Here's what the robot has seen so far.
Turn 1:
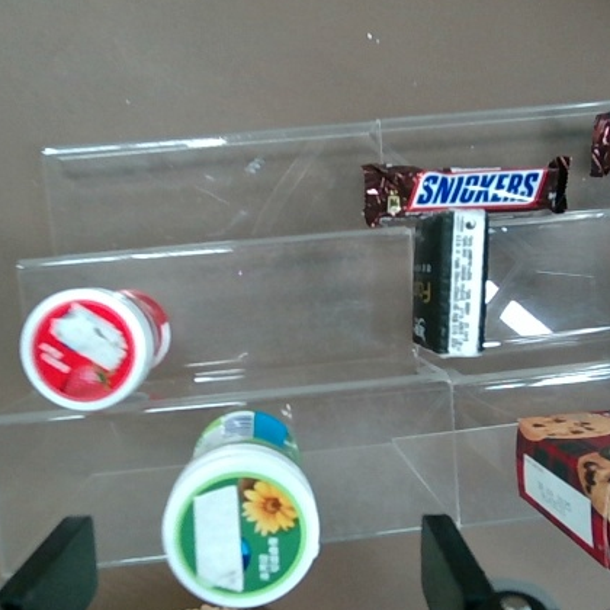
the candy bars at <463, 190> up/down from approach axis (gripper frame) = Up 117 millimeters
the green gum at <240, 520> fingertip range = 41 millimeters
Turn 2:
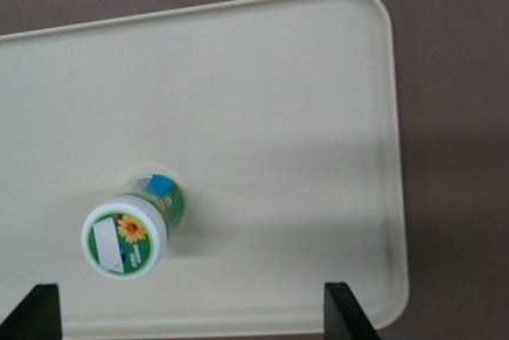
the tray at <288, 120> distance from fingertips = 214 millimeters
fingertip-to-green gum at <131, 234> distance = 147 millimeters
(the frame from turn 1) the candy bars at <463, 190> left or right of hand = Right
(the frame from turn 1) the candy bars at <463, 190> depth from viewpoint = 376 millimeters
